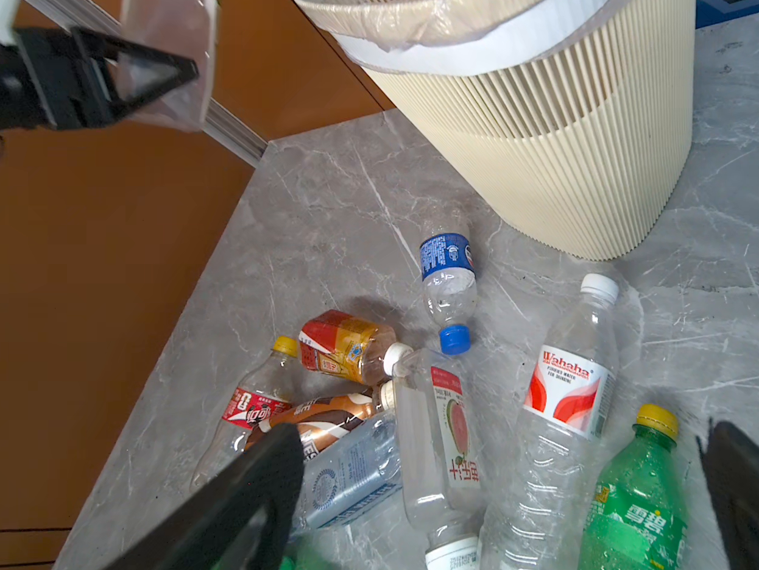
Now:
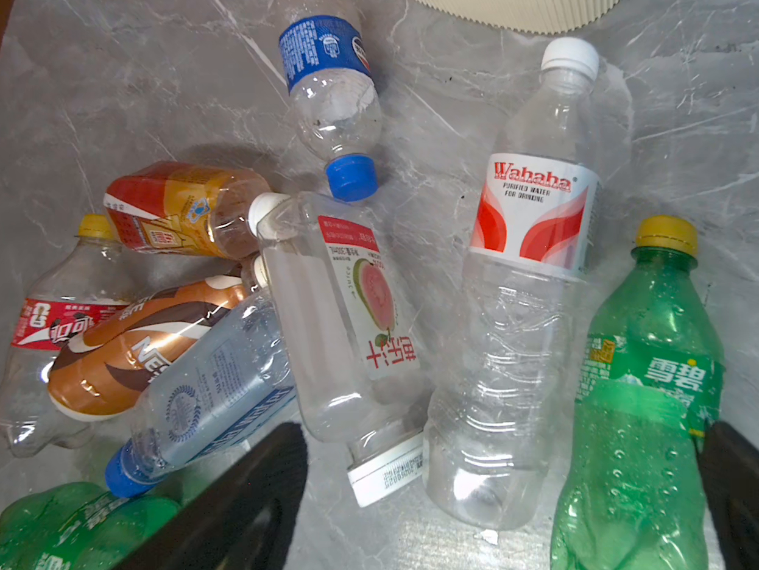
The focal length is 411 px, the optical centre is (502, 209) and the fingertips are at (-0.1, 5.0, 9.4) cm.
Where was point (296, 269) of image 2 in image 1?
[412, 400]
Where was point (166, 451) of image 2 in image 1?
[309, 515]
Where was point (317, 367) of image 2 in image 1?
[416, 472]
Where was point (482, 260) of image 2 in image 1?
[530, 415]
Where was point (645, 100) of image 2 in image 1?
[652, 315]
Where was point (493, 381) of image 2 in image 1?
[529, 502]
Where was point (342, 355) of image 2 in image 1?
[433, 466]
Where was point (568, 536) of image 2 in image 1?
out of view
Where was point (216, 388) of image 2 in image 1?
[349, 475]
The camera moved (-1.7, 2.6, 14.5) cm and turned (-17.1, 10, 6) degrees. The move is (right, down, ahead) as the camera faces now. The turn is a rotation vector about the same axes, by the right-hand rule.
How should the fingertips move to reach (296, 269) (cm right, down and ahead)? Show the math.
Same point in image 1: (412, 400)
Lens distortion: small, but non-square pixels can throw off triangulation
Depth: about 22.5 cm
Right of the camera: about -11.3 cm
Down from the camera: about 3.1 cm
Offset = (right, down, depth) - fingertips = (-11.3, 3.1, 22.5) - (-0.1, 5.0, 9.4) = (-11.2, -1.9, 13.1) cm
Between the fingers? no
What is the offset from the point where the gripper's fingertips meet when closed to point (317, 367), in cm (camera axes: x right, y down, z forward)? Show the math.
Same point in image 1: (416, 472)
Lens distortion: small
Corrected for the turn = (416, 472) rotated by (17.1, -10, -6) degrees = (374, 340)
Disparity in x = 374 - 317 = 57 px
Pixels from centre = 374 - 502 = -128 px
Depth = (focal length * move right - pixels from centre * move ahead) / disparity = (411 * (-1.7) - (-128) * 14.5) / 57 = (-698.7 - (-1856)) / 57 = 1157.3 / 57 = 20.3 cm
Right of the camera: about -9.2 cm
Down from the camera: about 7.4 cm
Offset = (right, down, depth) - fingertips = (-9.2, 7.4, 20.3) - (-0.1, 5.0, 9.4) = (-9.1, 2.4, 10.9) cm
Between the fingers? no
